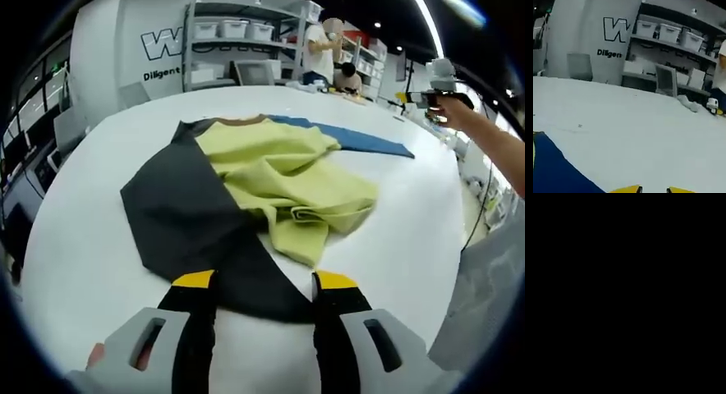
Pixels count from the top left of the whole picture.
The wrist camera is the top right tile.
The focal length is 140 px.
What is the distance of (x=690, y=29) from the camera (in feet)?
7.507

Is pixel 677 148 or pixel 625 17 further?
pixel 625 17

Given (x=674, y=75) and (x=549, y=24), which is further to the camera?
(x=549, y=24)

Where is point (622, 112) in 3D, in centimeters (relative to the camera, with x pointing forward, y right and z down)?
(57.8, -3.2, 6.4)

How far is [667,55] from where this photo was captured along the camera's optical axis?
244.0cm

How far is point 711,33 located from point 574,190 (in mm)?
2759

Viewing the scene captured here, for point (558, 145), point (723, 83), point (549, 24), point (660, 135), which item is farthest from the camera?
point (549, 24)

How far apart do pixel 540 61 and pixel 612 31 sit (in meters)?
1.333

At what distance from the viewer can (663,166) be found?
0.307 meters

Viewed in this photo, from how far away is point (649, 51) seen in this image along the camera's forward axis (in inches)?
95.97

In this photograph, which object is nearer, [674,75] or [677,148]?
[677,148]

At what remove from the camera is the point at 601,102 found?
0.637m

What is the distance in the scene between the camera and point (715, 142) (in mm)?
461

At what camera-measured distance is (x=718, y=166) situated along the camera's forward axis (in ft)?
1.046

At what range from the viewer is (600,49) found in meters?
2.450

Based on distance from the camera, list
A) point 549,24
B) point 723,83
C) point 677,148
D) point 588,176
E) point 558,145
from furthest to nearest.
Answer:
point 549,24
point 723,83
point 677,148
point 558,145
point 588,176

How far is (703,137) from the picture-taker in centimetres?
48.3

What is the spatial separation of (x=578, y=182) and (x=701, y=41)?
219.1 cm

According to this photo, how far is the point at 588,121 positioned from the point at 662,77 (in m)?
1.100

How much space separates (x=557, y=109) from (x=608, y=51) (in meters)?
2.145

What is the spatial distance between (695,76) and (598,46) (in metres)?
1.748

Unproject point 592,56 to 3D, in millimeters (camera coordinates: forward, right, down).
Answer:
(2485, -693, -762)

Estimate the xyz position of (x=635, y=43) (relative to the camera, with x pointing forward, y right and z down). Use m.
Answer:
(2.400, 0.074, -0.968)
